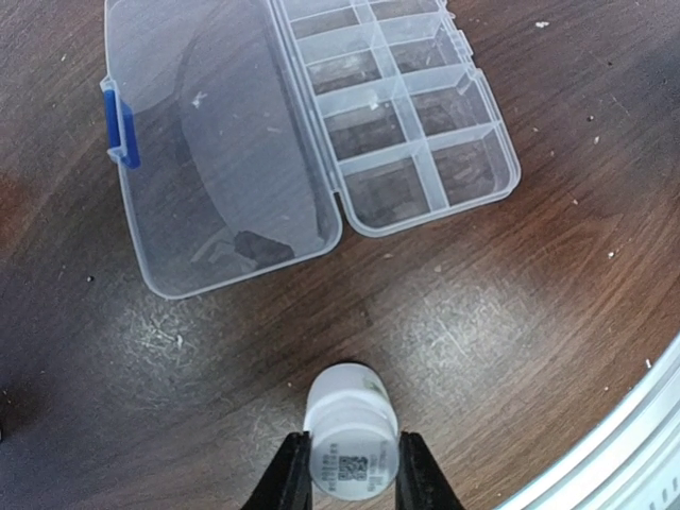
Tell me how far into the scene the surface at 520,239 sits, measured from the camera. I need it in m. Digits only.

0.136

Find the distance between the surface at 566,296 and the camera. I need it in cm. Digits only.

13.7

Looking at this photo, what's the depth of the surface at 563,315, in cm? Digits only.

13.7

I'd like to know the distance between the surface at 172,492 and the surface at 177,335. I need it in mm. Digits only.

82

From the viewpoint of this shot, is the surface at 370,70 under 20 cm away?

Yes

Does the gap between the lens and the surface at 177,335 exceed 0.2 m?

No

